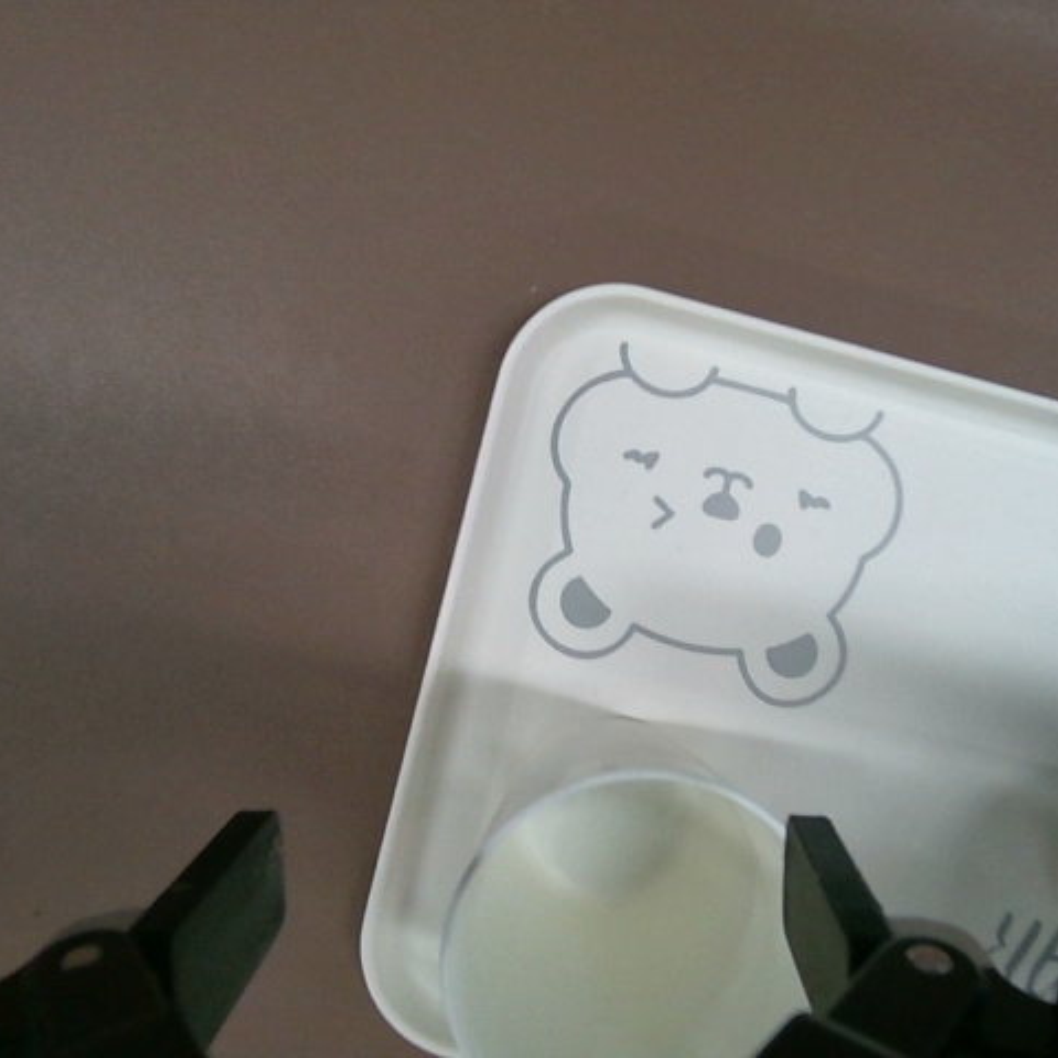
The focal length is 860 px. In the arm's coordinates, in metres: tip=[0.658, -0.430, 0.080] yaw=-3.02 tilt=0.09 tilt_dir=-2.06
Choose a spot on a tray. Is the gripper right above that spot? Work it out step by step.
Tray: at (955, 616)
Spot straight below the gripper: (534, 805)
Offset right in the picture: about 0.124 m
Offset up in the picture: about 0.036 m
Picture right, in the arm's axes = (cos(yaw), sin(yaw)) = (cos(-3.02), sin(-3.02)) = (-0.993, -0.121)
Picture up, in the arm's axes = (-sin(yaw), cos(yaw)) = (0.121, -0.993)
Move = offset right * picture right + offset up * picture up = 0.124 * (-0.993, -0.121) + 0.036 * (0.121, -0.993) = (-0.119, -0.051) m
Target = tip + move = (0.658, -0.430) + (-0.119, -0.051) = (0.539, -0.481) m
Length of the move = sqrt((-0.119)^2 + (-0.051)^2) = 0.129 m
Lined up (within 0.02 m)? 0.129 >= 0.02, so no
